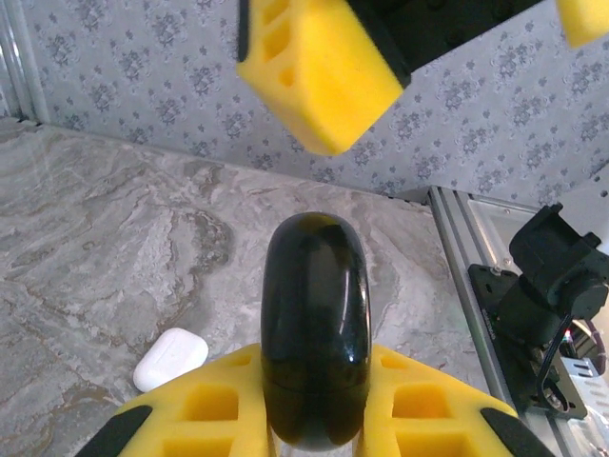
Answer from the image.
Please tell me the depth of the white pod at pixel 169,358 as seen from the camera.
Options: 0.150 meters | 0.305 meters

0.305 meters

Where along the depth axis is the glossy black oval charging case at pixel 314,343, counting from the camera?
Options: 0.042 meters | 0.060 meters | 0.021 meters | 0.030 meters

0.060 meters

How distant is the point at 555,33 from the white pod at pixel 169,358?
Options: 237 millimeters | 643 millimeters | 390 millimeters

643 millimeters

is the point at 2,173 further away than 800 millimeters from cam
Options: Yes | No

No

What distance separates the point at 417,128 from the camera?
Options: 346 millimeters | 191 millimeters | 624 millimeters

624 millimeters

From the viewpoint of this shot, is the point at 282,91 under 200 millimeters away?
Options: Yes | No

Yes

